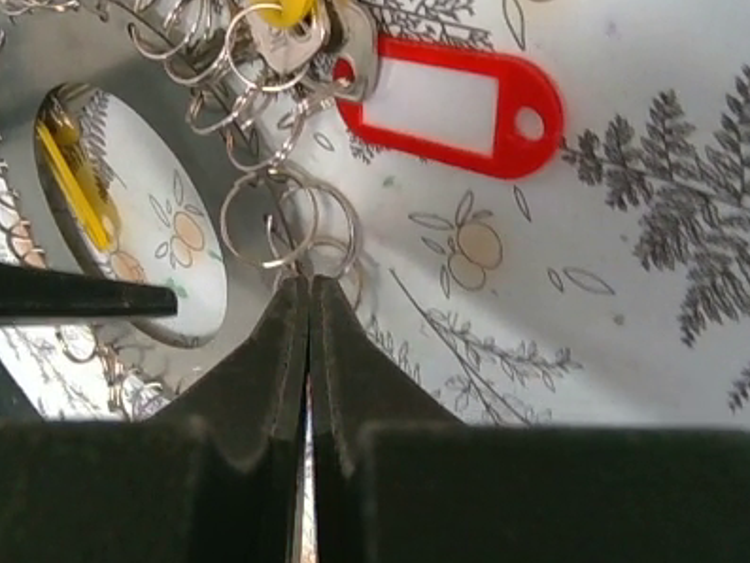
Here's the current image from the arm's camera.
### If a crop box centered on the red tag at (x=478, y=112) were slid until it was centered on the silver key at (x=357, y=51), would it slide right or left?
left

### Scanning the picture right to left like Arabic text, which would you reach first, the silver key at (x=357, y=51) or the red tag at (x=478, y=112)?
the red tag

